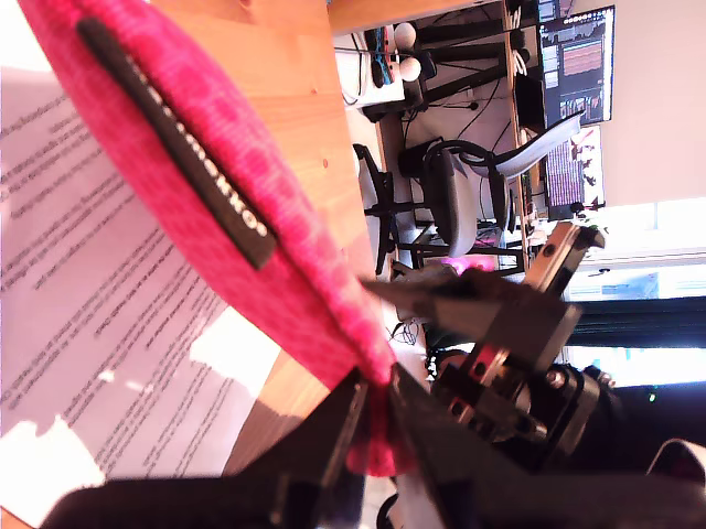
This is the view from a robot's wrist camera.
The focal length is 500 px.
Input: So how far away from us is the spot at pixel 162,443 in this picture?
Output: 25.0 centimetres.
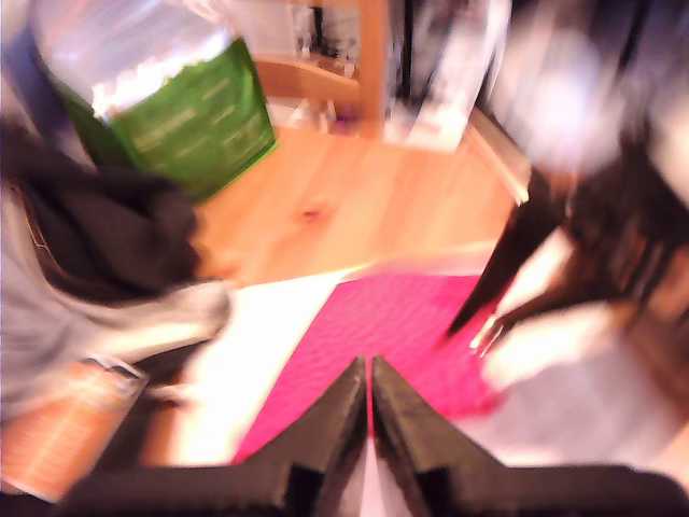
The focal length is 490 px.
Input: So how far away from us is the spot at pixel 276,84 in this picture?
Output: 69.4 centimetres.
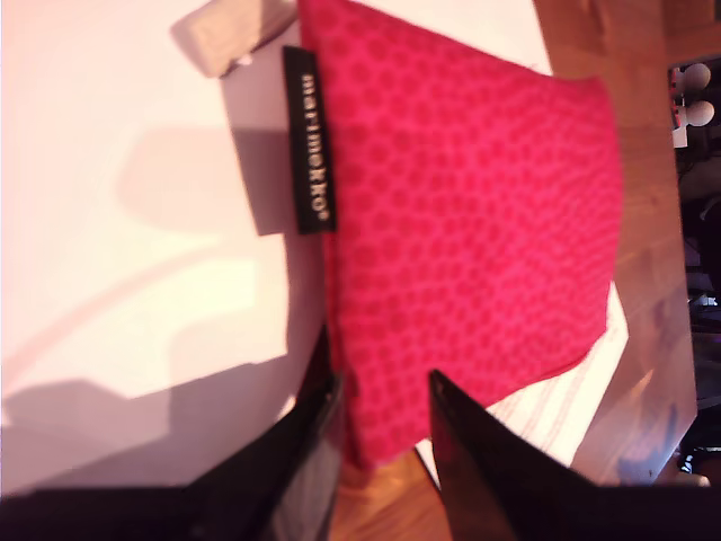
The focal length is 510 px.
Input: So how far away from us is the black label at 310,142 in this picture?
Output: 13.9 centimetres.
